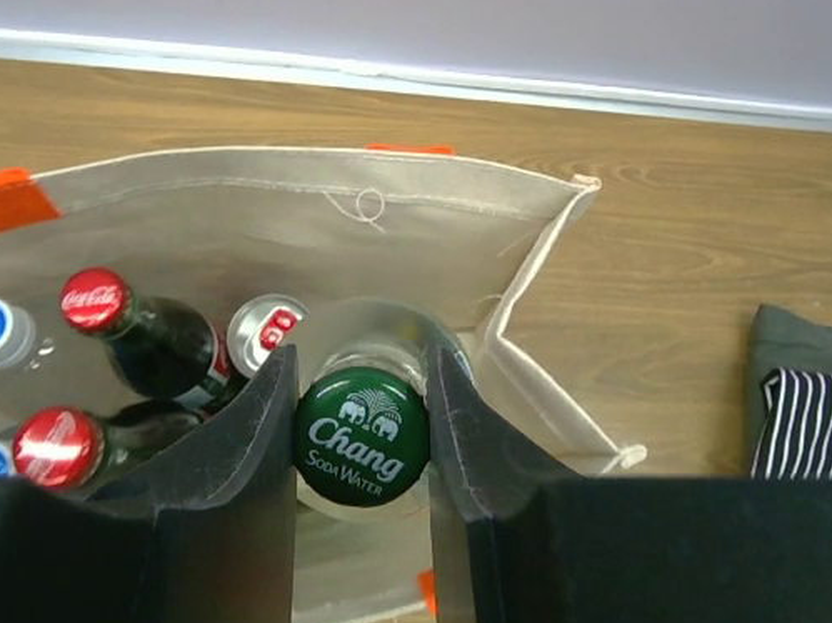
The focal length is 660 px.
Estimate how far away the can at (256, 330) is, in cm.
37.0
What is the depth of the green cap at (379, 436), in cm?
9.3
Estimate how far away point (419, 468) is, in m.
0.081
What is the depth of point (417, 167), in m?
0.286
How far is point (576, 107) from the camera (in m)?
0.592
